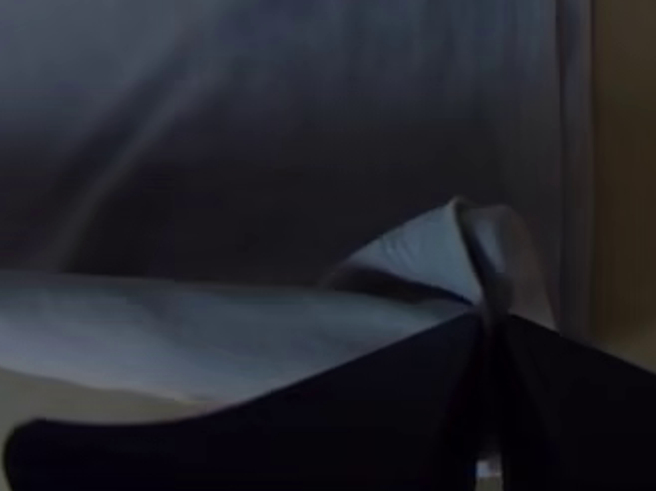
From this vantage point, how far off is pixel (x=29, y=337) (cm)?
Roughly 16.2 cm from the viewpoint.
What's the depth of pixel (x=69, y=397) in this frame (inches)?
It's 9.3 in away.
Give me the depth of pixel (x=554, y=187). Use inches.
Looks like 7.3 in.
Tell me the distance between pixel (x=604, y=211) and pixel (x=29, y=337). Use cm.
roughly 15.8 cm
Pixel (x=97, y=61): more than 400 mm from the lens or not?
No
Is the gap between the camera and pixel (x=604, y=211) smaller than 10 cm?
No
